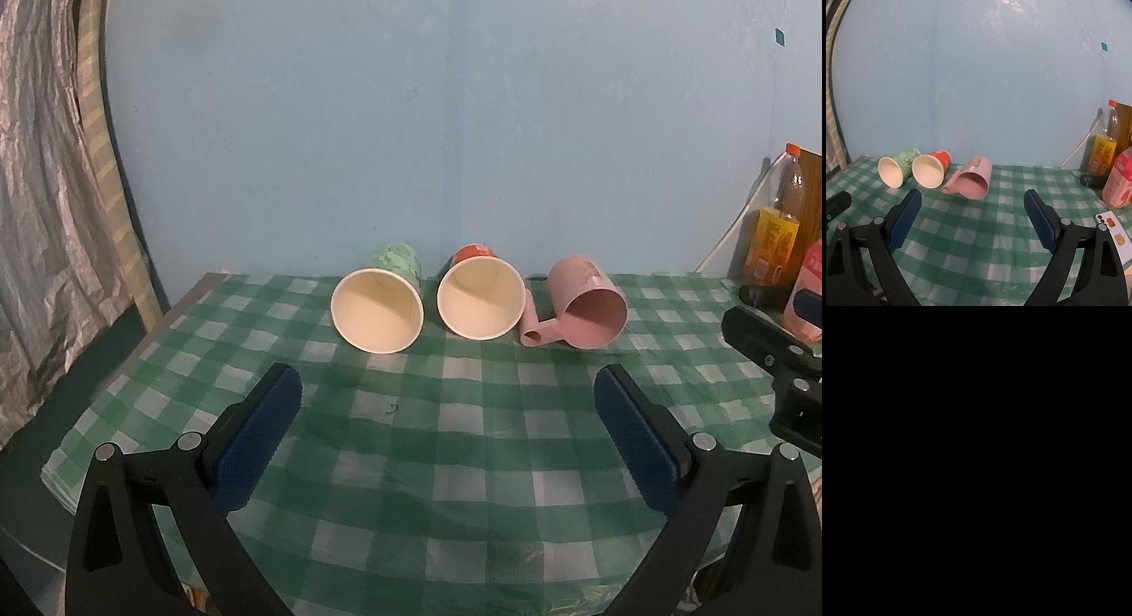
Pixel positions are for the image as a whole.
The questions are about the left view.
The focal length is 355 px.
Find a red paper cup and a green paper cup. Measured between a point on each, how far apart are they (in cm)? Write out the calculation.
Red paper cup: pixel (479, 298), depth ≈ 39.2 cm
Green paper cup: pixel (379, 306), depth ≈ 37.2 cm
Offset across the image ≈ 10.7 cm
Depth offset = 39.2 - 37.2 = 2.0 cm
Straight-line distance = sqrt(offset across the image^2 + depth offset^2) = sqrt(10.7^2 + 2.0^2) = 10.9 cm
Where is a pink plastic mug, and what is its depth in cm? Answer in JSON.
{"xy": [586, 318], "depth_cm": 35.9}
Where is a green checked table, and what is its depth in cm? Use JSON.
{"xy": [448, 439], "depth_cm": 24.1}
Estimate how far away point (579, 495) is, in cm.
19.2
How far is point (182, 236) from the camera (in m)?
0.433
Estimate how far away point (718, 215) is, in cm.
44.9
